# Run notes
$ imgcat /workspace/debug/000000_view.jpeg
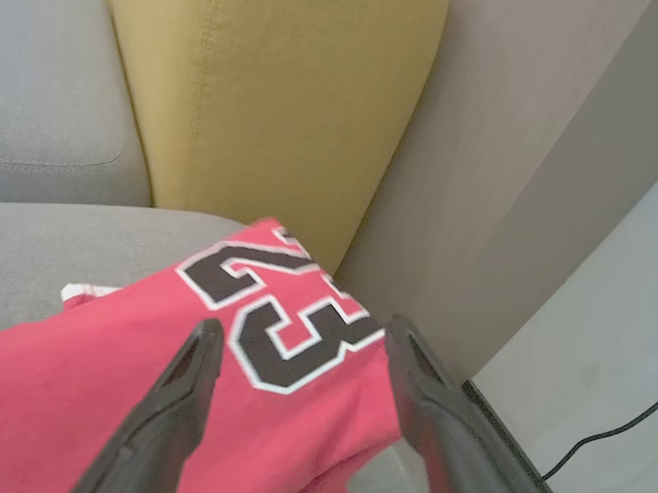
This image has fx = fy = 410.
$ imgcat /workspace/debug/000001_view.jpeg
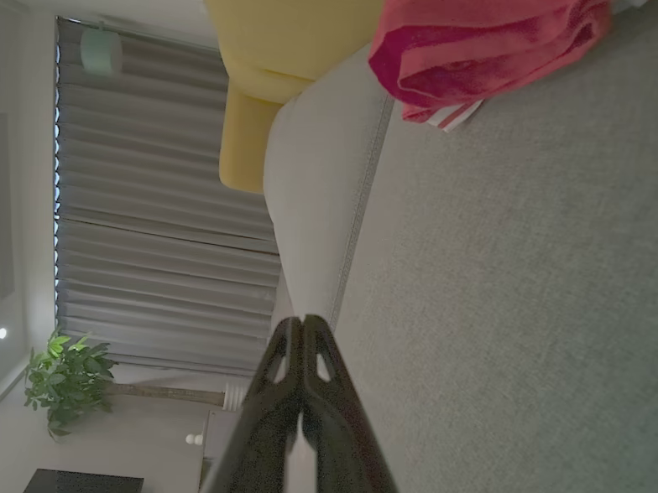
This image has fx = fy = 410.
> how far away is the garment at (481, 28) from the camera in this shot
about 6.5 in
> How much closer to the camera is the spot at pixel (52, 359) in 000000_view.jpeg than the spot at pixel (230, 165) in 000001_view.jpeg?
103.3 in
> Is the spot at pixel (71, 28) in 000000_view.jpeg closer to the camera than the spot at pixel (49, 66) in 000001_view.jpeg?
yes
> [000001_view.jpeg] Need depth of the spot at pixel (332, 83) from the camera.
about 33.3 in
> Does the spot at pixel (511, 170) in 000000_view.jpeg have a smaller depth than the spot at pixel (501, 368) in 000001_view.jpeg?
no
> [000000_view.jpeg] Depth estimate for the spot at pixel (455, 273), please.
about 22.0 in
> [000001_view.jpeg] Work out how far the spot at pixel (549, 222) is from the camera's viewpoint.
about 6.7 in
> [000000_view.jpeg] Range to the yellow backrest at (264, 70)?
about 17.5 in
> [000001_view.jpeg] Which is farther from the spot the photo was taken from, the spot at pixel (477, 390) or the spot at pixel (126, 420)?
the spot at pixel (126, 420)
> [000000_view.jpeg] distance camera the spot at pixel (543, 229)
about 21.6 in
